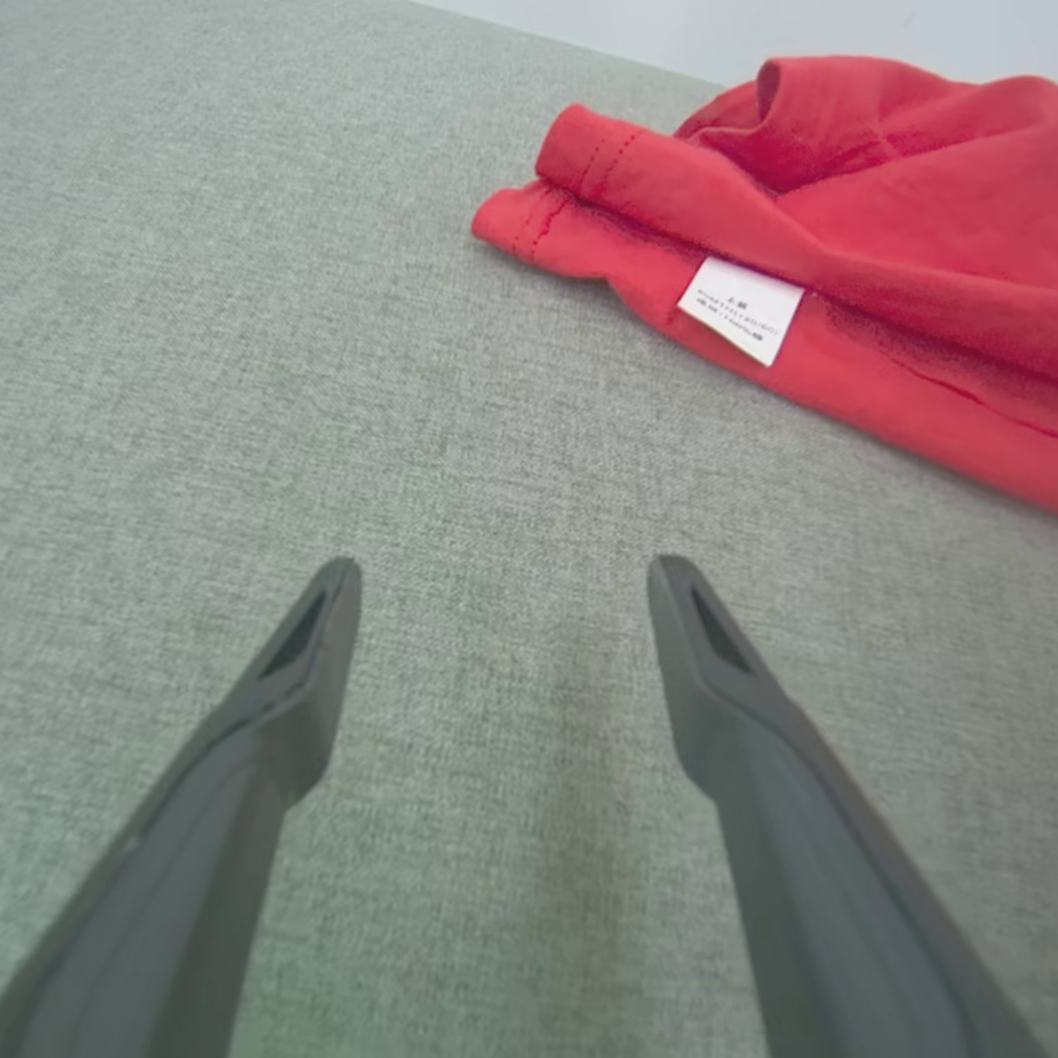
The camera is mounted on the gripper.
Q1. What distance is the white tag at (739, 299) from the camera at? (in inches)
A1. 6.9in.

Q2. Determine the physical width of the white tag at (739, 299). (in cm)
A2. 2.6cm.

